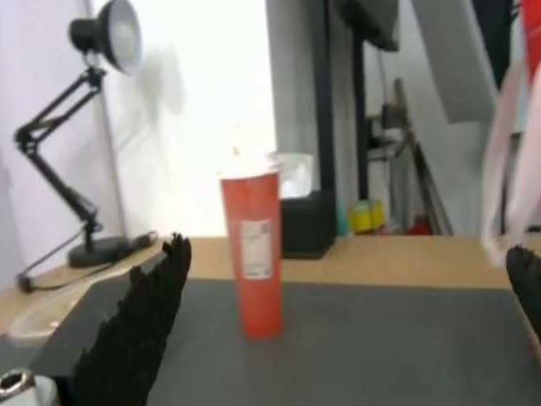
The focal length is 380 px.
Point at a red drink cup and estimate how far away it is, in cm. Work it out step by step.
Pixel: (252, 196)
Edge pixels: (232, 258), (280, 251)
Apparent size = √((280 - 232)² + (258 - 251)²) = 49 px
Actual size ≈ 6.3 cm
Depth = focal length · actual size / apparent size = 380 · 6.3 / 49 = 48.9 cm
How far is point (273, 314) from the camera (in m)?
0.52
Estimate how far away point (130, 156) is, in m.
1.09
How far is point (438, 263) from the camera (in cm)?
71.3
